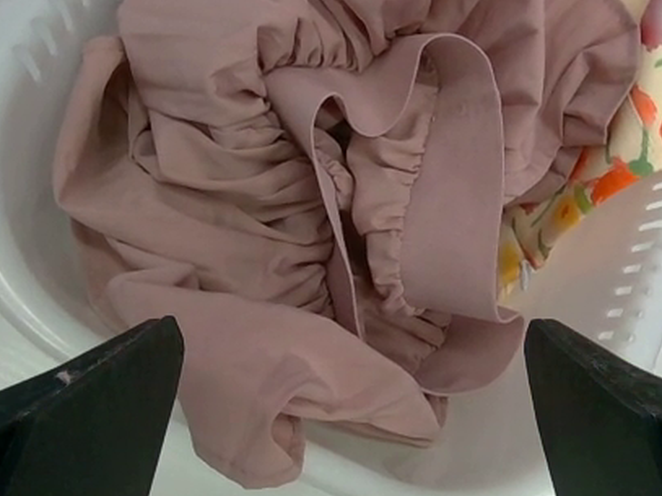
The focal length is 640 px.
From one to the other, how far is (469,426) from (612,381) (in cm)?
21.8

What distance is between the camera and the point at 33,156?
24.3cm

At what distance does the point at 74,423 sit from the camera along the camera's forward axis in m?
0.102

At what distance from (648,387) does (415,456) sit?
0.611 feet

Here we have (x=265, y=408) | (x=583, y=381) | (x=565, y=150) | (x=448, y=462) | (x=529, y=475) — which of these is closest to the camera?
(x=583, y=381)

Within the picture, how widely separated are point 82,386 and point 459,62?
0.219 meters

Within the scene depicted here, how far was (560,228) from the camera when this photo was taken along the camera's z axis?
0.330 meters

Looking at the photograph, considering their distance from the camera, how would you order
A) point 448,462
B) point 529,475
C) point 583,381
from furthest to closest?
point 448,462, point 529,475, point 583,381

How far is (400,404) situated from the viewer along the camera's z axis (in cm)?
25.1

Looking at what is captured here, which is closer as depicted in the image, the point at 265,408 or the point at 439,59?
the point at 265,408

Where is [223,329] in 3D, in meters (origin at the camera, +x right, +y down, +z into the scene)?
(-0.036, 0.028, 0.220)

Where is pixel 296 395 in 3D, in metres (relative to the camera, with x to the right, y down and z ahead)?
(-0.012, 0.052, 0.224)

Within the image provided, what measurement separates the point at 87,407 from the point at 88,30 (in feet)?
0.626

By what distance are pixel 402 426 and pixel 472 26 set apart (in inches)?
6.73

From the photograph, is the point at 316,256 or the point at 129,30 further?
the point at 316,256

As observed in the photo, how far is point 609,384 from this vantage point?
98 millimetres

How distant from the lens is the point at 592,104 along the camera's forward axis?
0.312 m

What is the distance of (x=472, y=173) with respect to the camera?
0.274 meters

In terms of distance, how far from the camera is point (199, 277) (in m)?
0.257

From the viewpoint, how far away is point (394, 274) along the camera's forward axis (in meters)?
0.281

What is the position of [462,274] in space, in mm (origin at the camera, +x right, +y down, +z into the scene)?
(57, 11, 273)

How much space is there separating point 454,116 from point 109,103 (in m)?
0.146

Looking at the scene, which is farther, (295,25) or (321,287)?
(321,287)
